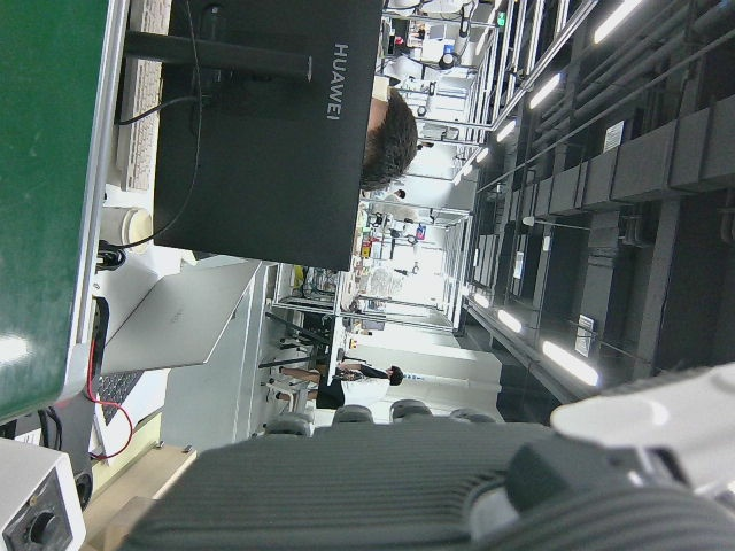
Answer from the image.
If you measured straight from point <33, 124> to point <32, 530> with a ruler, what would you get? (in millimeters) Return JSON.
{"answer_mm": 386}
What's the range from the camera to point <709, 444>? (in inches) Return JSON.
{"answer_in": 3.0}
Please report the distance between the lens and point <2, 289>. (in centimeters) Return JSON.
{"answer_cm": 28.0}
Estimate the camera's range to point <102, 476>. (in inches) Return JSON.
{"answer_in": 34.7}
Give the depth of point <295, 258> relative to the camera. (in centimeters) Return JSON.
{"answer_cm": 78.3}
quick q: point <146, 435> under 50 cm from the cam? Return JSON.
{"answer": false}
